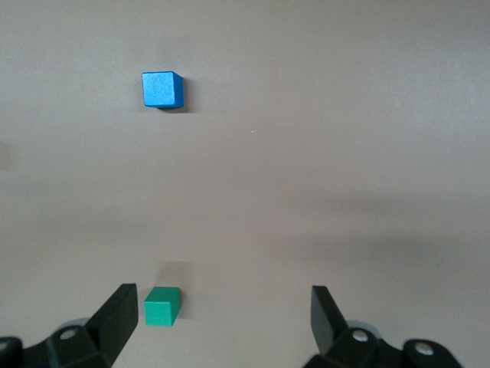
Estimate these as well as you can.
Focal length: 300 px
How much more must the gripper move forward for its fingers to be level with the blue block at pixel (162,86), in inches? 12.0
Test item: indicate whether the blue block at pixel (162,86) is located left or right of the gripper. left
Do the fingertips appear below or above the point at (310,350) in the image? above
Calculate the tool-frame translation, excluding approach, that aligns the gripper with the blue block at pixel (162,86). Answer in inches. 4.5 left, 6.9 up
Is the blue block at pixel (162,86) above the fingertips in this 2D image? yes
